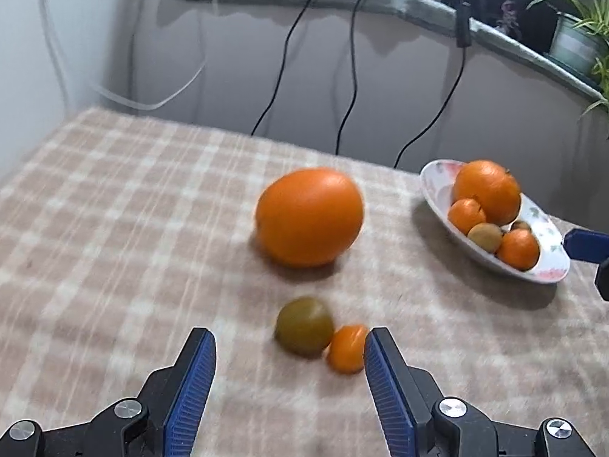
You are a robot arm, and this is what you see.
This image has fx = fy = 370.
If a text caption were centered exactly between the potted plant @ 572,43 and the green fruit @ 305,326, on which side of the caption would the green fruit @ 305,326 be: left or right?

left

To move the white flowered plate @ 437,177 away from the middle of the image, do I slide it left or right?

right

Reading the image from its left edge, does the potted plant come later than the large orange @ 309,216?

yes

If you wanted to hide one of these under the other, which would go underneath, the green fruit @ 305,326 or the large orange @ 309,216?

the green fruit

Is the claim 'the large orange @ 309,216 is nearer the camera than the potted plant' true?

yes

